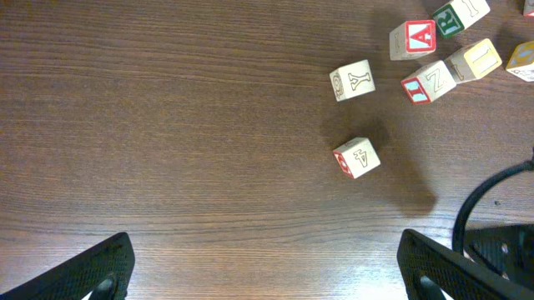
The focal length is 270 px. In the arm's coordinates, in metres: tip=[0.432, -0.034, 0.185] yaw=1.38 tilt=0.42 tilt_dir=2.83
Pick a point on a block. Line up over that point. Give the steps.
Block: pixel (356, 157)
Where the gripper would land: (256, 174)
Gap right in the picture ≈ 0.096 m
Gap up in the picture ≈ 0.023 m
Picture right, in the arm's axes = (cos(yaw), sin(yaw)) = (cos(1.38), sin(1.38)) = (0.190, 0.982)
Picture up, in the arm's axes = (-sin(yaw), cos(yaw)) = (-0.982, 0.190)
Move = gap right × picture right + gap up × picture up = 0.096 × (0.190, 0.982) + 0.023 × (-0.982, 0.190) = (-0.004, 0.099) m
New position = tip + move = (0.432, -0.034) + (-0.004, 0.099) = (0.428, 0.065) m
Distance to move = √((-0.004)² + 0.099²) = 0.099 m
Lined up before the move (within 0.02 m)? 0.099 ≥ 0.02, so no
